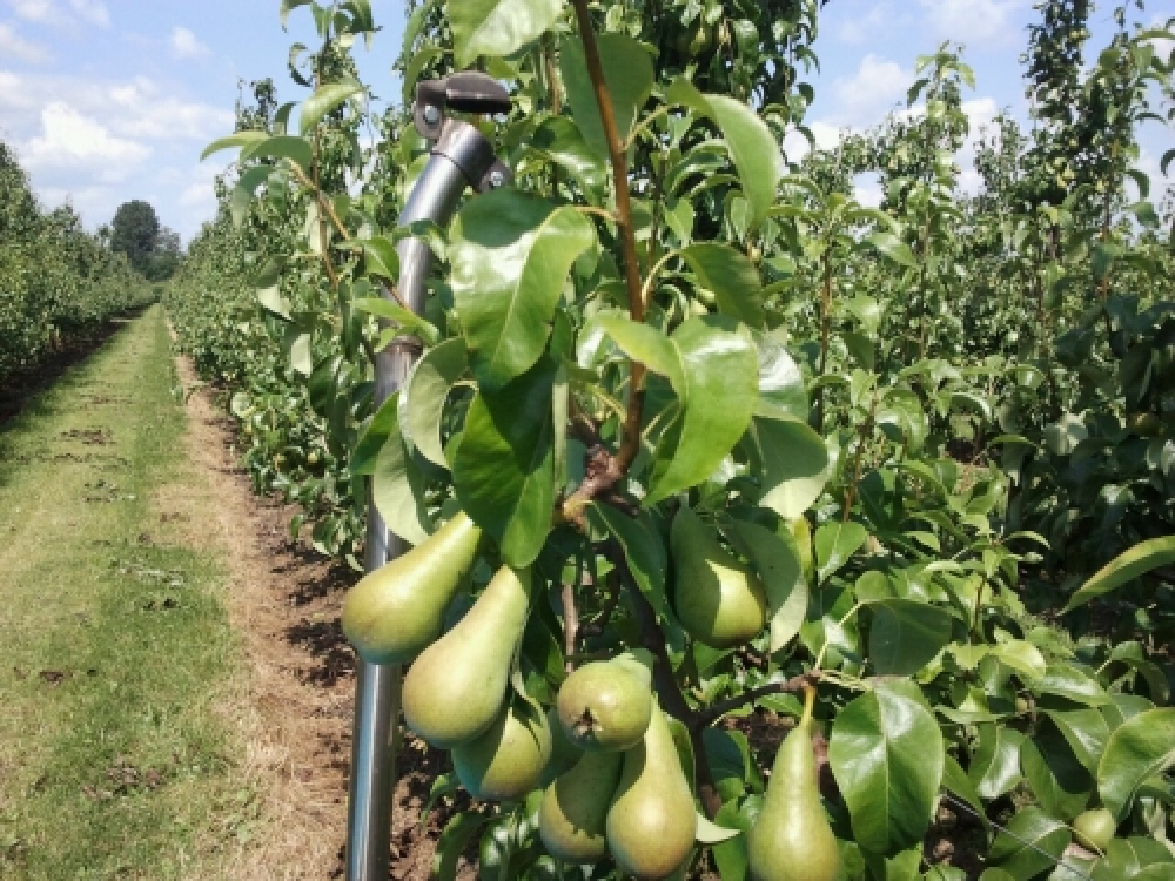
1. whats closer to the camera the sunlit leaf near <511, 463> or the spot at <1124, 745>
sunlit leaf near <511, 463>
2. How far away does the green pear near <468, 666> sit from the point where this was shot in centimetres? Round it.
67
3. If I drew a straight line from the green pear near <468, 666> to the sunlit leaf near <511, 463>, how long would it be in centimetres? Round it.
10
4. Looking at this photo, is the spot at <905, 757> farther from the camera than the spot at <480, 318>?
yes
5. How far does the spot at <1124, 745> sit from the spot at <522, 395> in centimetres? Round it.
47
